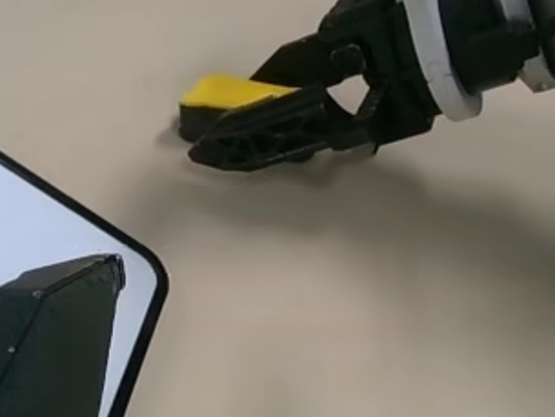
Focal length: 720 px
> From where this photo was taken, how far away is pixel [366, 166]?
Approximately 14.4 in
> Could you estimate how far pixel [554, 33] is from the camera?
Approximately 10.3 in
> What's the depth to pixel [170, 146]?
Approximately 14.8 in
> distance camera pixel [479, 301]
Approximately 11.4 in
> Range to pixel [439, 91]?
Approximately 11.1 in
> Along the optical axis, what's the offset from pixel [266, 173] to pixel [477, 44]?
Approximately -3.5 in
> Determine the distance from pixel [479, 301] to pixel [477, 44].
Approximately 4.0 in
